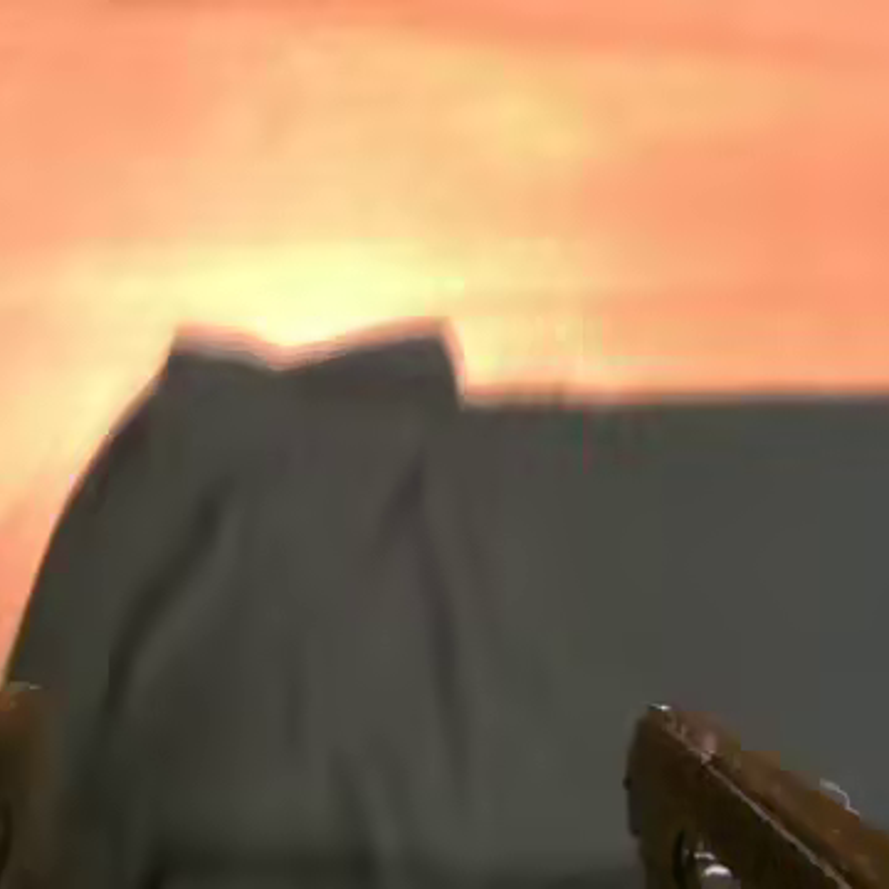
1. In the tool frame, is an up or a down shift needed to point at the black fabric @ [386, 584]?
down
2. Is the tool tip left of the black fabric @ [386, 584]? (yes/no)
yes
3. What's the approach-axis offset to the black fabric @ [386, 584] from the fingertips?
~9.0 in
